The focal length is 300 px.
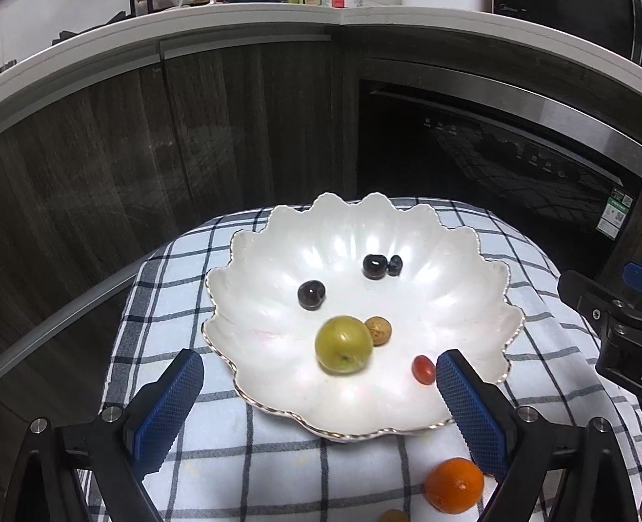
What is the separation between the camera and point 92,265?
1.286ft

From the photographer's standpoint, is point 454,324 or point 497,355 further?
point 454,324

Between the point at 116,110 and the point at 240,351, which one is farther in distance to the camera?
the point at 116,110

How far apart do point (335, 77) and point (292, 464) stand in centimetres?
68.8

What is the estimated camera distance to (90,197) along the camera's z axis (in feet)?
1.135

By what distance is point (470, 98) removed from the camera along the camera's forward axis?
425 mm

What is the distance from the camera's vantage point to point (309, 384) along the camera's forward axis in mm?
240

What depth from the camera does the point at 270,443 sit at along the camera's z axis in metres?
0.207

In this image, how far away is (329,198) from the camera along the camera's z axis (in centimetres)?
36.2

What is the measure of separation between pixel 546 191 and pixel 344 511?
541 millimetres

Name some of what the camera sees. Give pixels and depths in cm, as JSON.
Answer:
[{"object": "checked cloth", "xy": [274, 483], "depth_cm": 18.1}, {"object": "green plum", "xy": [343, 344], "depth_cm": 22.3}, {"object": "scalloped white dish", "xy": [470, 288], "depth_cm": 28.9}, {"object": "cherry tomato", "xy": [423, 369], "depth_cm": 23.4}, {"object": "small tan fruit", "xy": [377, 331], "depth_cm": 26.1}]

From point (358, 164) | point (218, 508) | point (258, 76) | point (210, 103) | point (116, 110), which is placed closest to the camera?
point (218, 508)

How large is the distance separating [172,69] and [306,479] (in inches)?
20.88

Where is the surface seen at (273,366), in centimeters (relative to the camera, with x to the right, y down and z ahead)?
(-4.2, 9.2, 24.8)

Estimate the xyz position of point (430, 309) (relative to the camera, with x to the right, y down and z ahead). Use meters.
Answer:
(0.117, 0.051, 0.303)

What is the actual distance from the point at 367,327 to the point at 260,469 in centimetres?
15.6

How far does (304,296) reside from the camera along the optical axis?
11.79 inches

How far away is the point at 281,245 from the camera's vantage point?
33.8cm
